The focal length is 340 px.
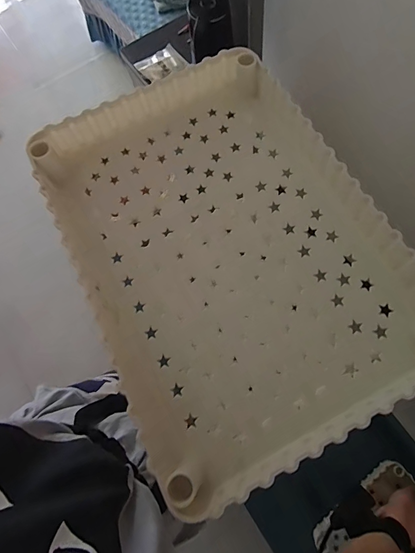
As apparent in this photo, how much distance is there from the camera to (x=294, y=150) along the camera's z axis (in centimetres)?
27.6

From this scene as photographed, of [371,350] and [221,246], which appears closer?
[371,350]

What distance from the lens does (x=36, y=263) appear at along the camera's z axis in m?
1.83

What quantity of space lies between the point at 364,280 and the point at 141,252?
0.17 metres

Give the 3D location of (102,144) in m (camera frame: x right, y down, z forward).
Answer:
(-0.089, -0.114, 0.300)

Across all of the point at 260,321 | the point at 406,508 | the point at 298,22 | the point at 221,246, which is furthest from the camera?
the point at 298,22

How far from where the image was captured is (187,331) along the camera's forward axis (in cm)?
24.6

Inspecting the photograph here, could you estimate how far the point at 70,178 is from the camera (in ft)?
0.95

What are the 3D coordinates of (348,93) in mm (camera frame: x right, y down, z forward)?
(386, -501, 904)

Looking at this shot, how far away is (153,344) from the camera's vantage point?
0.24 metres

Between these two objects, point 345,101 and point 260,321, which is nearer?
point 260,321

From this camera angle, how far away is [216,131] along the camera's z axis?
292 millimetres

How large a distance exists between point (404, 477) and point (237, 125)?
0.64 metres

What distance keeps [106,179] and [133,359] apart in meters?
0.15

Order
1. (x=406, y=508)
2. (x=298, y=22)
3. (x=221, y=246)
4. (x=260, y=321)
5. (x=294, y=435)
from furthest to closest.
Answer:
(x=298, y=22) > (x=406, y=508) > (x=221, y=246) > (x=260, y=321) > (x=294, y=435)

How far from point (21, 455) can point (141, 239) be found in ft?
0.83

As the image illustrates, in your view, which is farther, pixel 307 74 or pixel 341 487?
pixel 307 74

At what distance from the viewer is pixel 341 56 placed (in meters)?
0.87

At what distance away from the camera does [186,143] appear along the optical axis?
29.2 cm

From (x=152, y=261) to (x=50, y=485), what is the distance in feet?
0.81

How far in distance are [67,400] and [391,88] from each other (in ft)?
3.33

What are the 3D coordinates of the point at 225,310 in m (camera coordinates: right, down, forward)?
(0.014, 0.024, 0.247)

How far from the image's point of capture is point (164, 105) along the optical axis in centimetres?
29.8
